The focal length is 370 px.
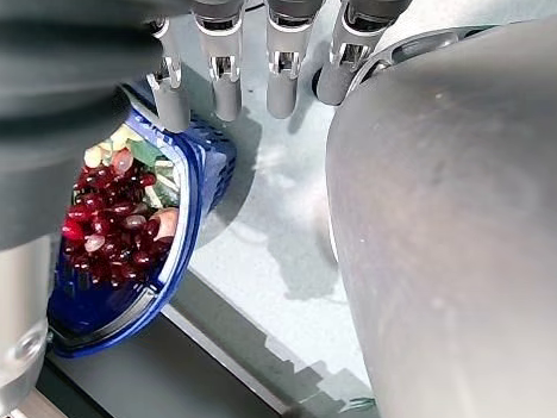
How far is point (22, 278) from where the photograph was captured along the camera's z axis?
0.064 m

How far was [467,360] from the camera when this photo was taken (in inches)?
3.16

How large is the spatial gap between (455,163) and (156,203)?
0.487 metres

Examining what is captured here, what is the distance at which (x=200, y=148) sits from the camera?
0.360m

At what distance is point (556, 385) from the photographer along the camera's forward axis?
0.068m

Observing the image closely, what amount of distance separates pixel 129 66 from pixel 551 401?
8.8 centimetres

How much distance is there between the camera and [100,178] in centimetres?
51.0

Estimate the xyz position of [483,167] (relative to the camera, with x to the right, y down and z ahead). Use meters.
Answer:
(0.050, -0.010, 0.097)

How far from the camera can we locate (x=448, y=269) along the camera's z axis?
0.092 meters

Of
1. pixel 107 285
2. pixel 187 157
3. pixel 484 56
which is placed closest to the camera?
pixel 484 56

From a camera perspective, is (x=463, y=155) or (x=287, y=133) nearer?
(x=463, y=155)

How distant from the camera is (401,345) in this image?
9.7cm

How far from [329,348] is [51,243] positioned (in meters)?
0.776

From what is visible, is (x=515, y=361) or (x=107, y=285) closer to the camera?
(x=515, y=361)

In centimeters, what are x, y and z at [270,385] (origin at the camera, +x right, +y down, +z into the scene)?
(-1.8, 38.0, 81.8)

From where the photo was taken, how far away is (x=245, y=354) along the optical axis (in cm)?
80.7

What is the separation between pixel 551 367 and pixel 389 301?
0.039 meters

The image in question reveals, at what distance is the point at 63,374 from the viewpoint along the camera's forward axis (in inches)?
16.72

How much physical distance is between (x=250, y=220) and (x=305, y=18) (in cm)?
60.0

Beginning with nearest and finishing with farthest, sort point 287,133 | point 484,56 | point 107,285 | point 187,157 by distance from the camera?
point 484,56 < point 187,157 < point 107,285 < point 287,133

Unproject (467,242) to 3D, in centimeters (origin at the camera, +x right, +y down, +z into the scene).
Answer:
(4.3, 0.8, 9.1)

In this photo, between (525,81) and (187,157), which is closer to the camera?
(525,81)

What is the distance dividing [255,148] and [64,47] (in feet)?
2.137
